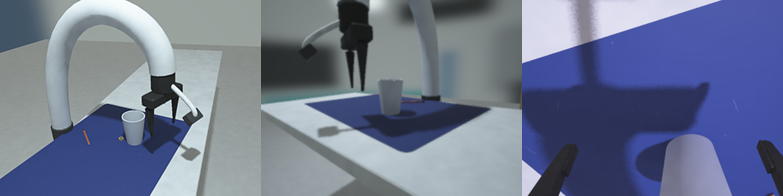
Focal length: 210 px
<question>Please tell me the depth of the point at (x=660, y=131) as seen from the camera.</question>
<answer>236 mm</answer>
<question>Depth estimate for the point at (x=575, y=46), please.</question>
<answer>178 mm</answer>
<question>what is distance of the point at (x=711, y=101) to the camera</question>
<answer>206 mm</answer>
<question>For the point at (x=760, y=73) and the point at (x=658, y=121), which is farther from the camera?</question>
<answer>The point at (x=658, y=121)</answer>
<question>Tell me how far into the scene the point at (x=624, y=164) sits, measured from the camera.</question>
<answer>277 mm</answer>
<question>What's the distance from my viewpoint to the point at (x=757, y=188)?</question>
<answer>302 mm</answer>
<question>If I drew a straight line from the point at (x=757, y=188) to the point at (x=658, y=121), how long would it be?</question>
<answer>199 mm</answer>
